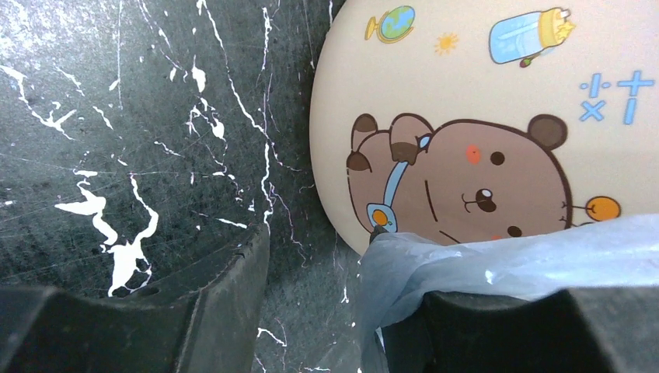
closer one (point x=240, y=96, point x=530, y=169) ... Point x=530, y=169.
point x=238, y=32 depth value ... 14.4 centimetres.
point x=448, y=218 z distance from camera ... 13.0 centimetres.
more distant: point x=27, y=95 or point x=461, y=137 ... Point x=461, y=137.
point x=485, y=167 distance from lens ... 11.6 centimetres.
